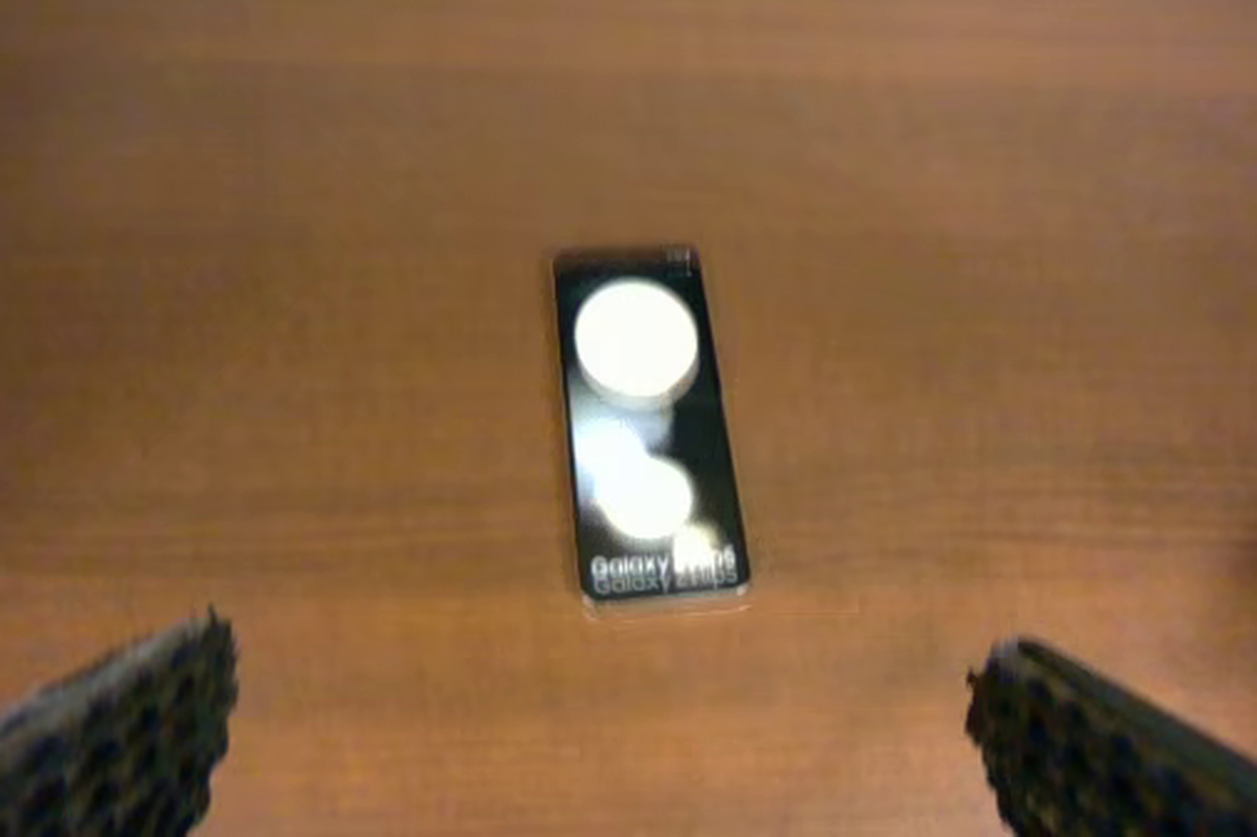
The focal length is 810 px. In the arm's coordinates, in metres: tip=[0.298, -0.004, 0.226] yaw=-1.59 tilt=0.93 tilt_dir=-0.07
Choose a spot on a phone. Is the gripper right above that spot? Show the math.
Phone: at (660, 539)
Spot straight below the gripper: (576, 762)
Gap right in the picture: about 0.031 m
Gap up in the picture: about 0.084 m
Picture right, in the arm's axes = (cos(yaw), sin(yaw)) = (cos(-1.59), sin(-1.59)) = (-0.019, -1.000)
Picture up, in the arm's axes = (-sin(yaw), cos(yaw)) = (1.000, -0.019)
Move = gap right * picture right + gap up * picture up = 0.031 * (-0.019, -1.000) + 0.084 * (1.000, -0.019) = (0.083, -0.033) m
Target = tip + move = (0.298, -0.004) + (0.083, -0.033) = (0.381, -0.037) m
Distance to move = sqrt(0.083^2 + (-0.033)^2) = 0.089 m
Lined up (within 0.02 m)? 0.089 >= 0.02, so no
